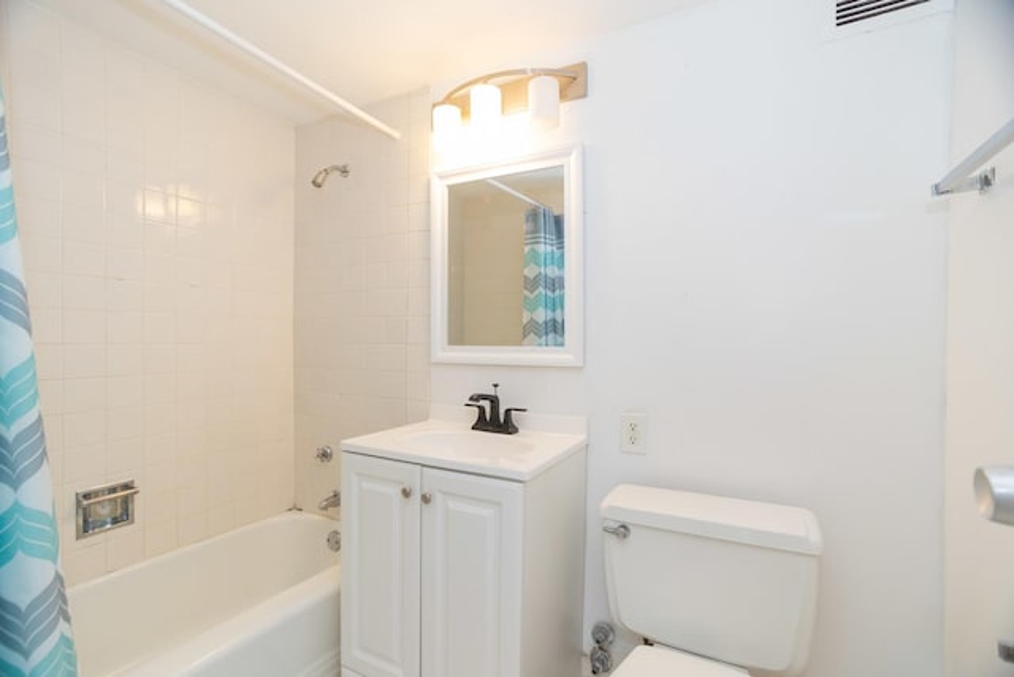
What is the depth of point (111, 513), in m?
1.553
